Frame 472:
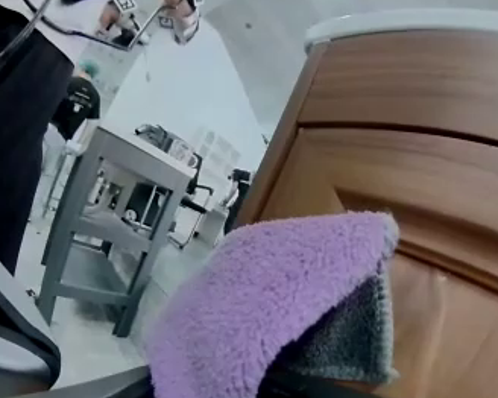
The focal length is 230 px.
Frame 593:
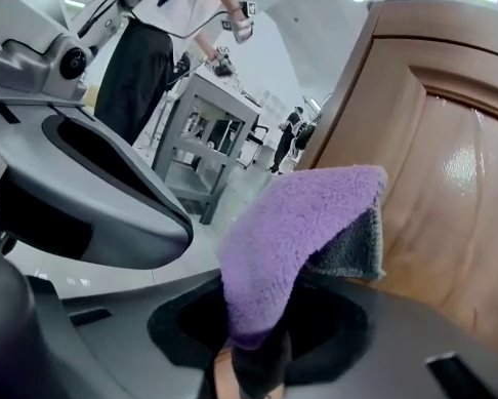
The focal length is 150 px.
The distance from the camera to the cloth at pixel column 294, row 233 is 6.0 cm.
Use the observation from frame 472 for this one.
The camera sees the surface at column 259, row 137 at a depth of 506.1 cm.
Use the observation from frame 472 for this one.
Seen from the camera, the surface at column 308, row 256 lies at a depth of 6.2 cm.
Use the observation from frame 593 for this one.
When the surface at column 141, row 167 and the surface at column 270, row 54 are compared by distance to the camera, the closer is the surface at column 141, row 167.
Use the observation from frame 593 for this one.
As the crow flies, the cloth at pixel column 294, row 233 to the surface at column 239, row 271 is 3.3 cm.
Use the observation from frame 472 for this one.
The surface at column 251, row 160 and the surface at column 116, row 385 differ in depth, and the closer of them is the surface at column 116, row 385.
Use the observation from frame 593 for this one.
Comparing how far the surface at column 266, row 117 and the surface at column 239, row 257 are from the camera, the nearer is the surface at column 239, row 257.
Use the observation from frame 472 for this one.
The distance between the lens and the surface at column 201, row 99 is 368.6 cm.
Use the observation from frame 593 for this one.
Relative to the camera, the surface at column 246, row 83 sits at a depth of 286.4 cm.
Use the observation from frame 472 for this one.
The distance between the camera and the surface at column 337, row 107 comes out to 12.1 cm.
